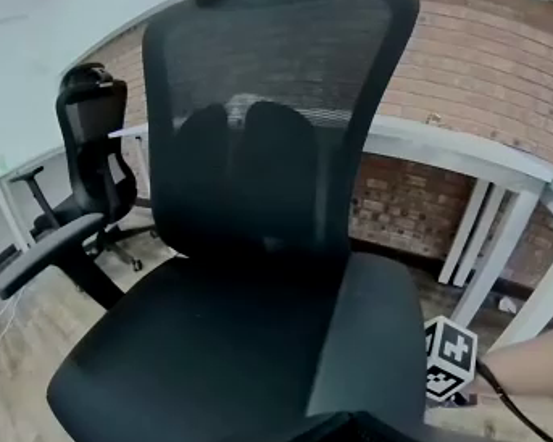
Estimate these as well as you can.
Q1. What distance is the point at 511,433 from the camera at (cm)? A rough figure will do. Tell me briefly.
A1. About 35 centimetres from the camera.

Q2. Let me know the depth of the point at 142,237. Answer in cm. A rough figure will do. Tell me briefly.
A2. That's 177 centimetres.

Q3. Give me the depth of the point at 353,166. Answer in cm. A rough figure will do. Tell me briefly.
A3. The camera is 37 centimetres from the point at 353,166.

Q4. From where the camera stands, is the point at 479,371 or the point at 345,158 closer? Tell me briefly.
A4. The point at 479,371, I think.

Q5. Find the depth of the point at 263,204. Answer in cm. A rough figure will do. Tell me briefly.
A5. It's about 44 centimetres away.

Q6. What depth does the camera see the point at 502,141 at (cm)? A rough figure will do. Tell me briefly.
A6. 76 centimetres from the camera.

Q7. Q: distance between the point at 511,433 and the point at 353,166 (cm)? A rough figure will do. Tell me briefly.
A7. 101 centimetres or so.

